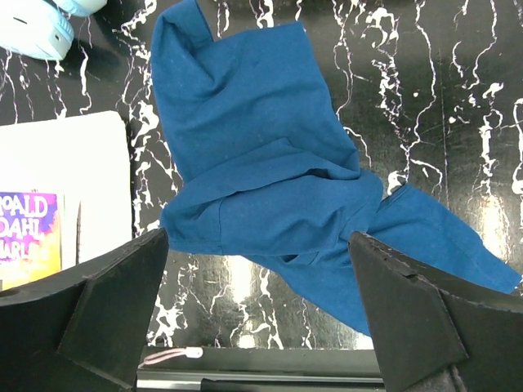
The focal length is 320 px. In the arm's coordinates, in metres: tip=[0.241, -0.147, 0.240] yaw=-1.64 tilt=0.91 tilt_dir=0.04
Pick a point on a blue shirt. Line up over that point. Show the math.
Blue shirt: at (270, 180)
Spot straight below the gripper: (283, 224)
Error right in the image ≈ -0.013 m
Error up in the image ≈ 0.044 m
Image right, in the arm's axes = (cos(yaw), sin(yaw)) = (cos(-1.64), sin(-1.64)) = (-0.069, -0.998)
Image up, in the arm's axes = (-sin(yaw), cos(yaw)) = (0.998, -0.069)
Move = error right · image right + error up · image up = -0.013 · (-0.069, -0.998) + 0.044 · (0.998, -0.069) = (0.045, 0.010) m
Goal = tip + move = (0.241, -0.147) + (0.045, 0.010) = (0.286, -0.137) m
Length of the move = √(0.045² + 0.010²) = 0.046 m
Lined up already (within 0.02 m)? 0.046 ≥ 0.02, so no
